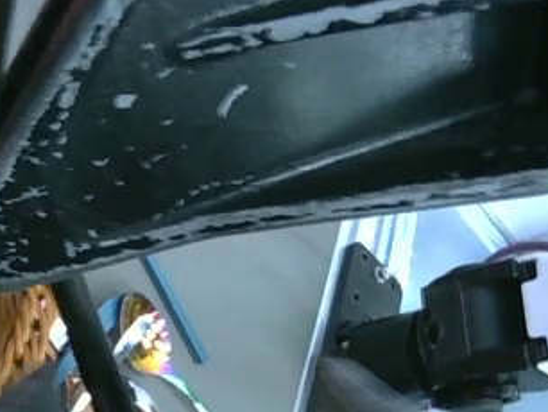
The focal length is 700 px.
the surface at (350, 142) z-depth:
0.090 metres
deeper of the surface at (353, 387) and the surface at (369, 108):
the surface at (353, 387)
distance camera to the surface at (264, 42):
0.077 metres
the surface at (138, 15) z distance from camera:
0.073 metres
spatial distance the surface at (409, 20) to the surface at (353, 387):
0.068 metres
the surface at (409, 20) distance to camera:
0.079 metres
